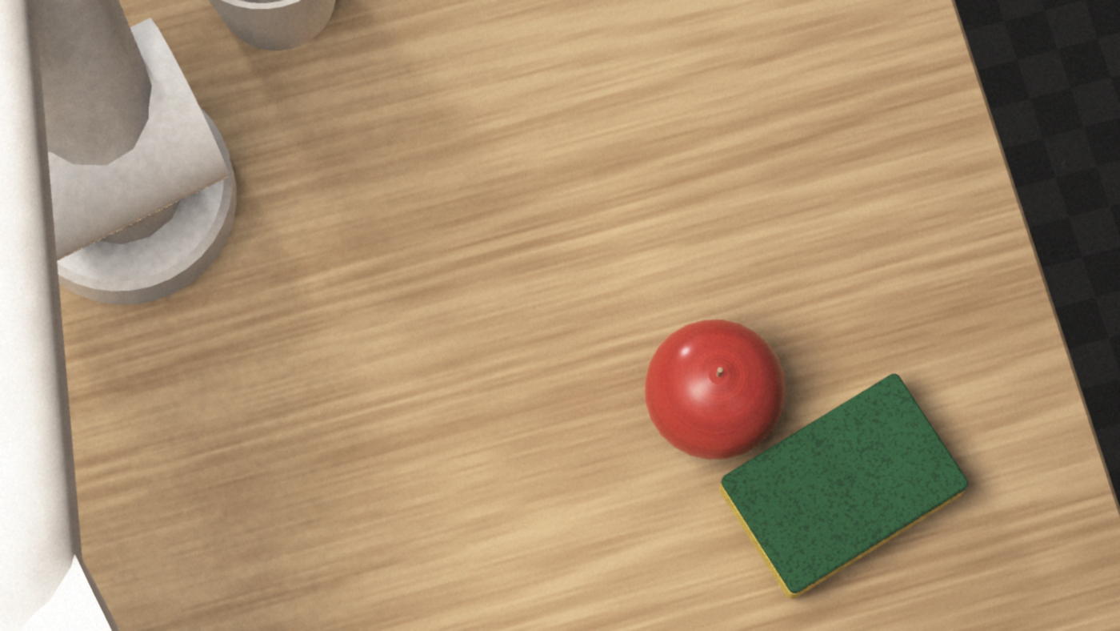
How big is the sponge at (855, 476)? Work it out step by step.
Physical size ≈ 10.8 cm
Edges: (751, 541), (934, 429)
Apparent size = √((934 - 751)² + (541 - 429)²) = 215 px
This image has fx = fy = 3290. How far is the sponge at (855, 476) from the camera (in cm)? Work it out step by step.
Depth = focal length · physical size / apparent size = 3290 · 10.8 / 215 = 165.3 cm
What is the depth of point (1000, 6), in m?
2.553
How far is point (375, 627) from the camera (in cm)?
163.8
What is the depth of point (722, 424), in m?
1.607
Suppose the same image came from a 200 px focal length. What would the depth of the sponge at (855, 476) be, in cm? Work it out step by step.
Depth = focal length · physical size / apparent size = 200 · 10.8 / 215 = 10.0 cm
